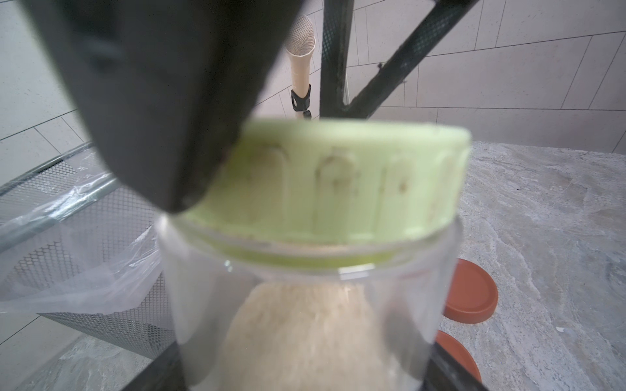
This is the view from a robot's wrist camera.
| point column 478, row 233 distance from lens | 35.9 centimeters |
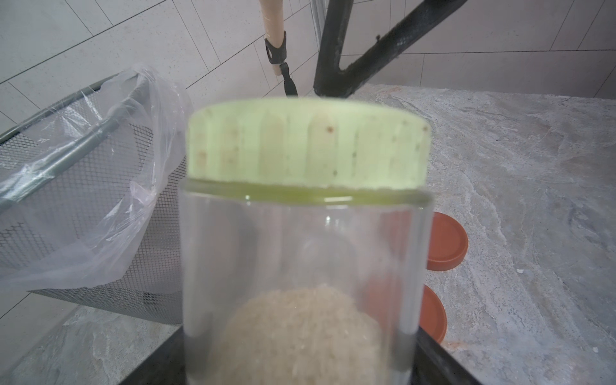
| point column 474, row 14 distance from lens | 48.0 centimeters |
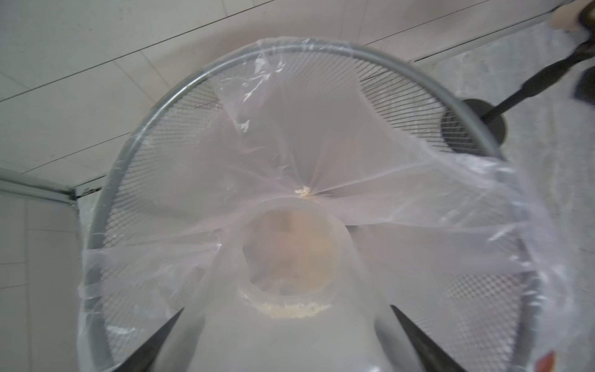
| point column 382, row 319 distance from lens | 9.3 centimeters |
